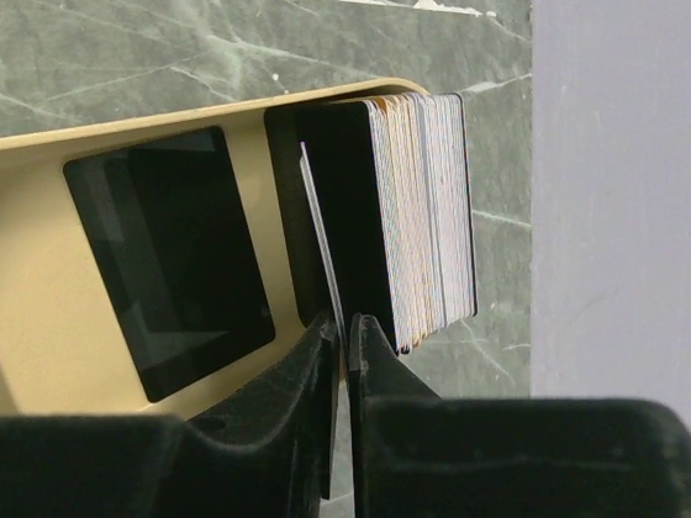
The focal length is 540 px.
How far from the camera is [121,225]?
0.564 feet

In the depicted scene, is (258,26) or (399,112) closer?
(399,112)

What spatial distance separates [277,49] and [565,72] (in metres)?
0.184

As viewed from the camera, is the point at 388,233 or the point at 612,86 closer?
the point at 388,233

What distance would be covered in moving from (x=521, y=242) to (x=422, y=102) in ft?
0.643

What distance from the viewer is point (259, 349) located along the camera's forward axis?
0.210 metres

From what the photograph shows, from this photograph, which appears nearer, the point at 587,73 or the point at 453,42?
the point at 453,42

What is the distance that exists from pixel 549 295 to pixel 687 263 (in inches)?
3.40

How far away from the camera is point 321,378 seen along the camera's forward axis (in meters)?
0.104

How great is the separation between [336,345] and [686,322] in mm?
242

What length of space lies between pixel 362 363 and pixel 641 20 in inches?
10.41

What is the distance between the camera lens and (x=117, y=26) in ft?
0.555

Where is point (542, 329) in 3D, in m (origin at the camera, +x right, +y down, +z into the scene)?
(0.132, 0.047, 0.352)

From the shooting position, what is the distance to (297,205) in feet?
0.624

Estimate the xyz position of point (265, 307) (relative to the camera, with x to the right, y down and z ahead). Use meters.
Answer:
(-0.031, 0.019, 0.209)

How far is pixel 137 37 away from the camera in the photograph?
17.3 cm

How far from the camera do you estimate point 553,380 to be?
0.357 metres

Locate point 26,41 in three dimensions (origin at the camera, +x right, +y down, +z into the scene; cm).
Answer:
(-9.1, -6.2, 15.5)

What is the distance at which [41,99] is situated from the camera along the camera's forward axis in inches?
6.27

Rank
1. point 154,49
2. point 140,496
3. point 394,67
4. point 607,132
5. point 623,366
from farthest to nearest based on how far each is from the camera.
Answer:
point 623,366 > point 607,132 > point 394,67 > point 154,49 > point 140,496

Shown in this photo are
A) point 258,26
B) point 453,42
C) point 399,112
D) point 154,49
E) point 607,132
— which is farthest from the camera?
point 607,132

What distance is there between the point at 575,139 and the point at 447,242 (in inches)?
6.99

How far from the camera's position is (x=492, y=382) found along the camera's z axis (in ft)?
1.100
